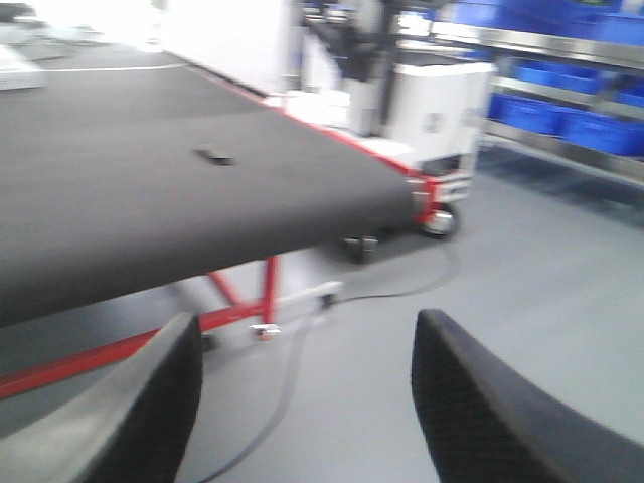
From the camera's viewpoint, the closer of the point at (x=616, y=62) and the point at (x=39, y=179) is the point at (x=39, y=179).
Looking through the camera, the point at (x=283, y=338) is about 1.70 m away.
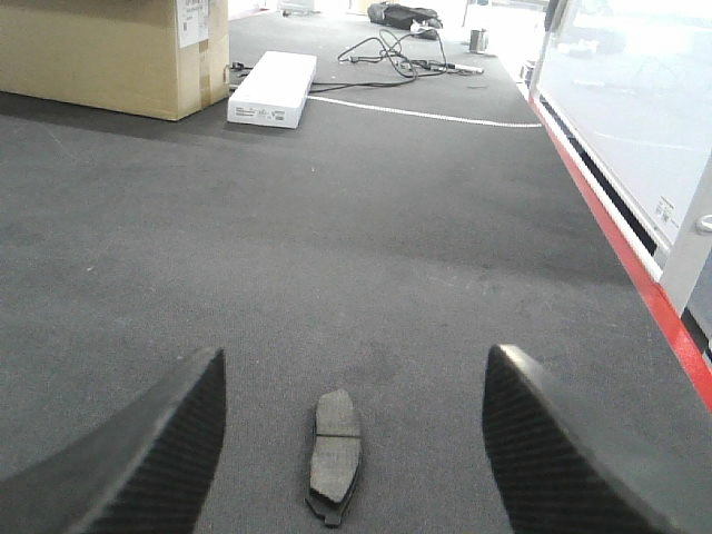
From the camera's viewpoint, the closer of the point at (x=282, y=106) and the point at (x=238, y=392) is the point at (x=238, y=392).
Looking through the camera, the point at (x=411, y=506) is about 0.37 m away.
